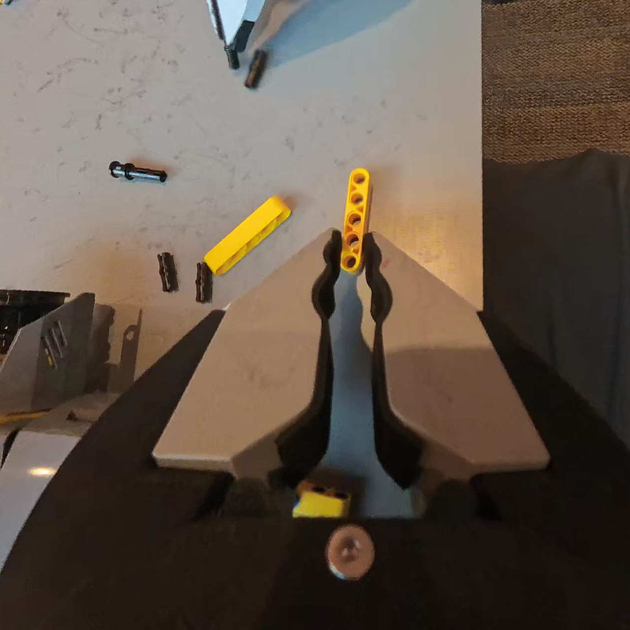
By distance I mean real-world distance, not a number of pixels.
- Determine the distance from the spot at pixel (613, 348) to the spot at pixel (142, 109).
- roughly 271 millimetres
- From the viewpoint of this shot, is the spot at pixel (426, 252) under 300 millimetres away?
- yes
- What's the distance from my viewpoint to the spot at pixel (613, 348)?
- roughly 207 millimetres
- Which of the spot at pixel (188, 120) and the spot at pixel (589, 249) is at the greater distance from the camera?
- the spot at pixel (589, 249)
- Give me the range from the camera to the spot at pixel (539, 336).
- roughly 223 millimetres
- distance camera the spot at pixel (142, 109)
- roughly 186 millimetres
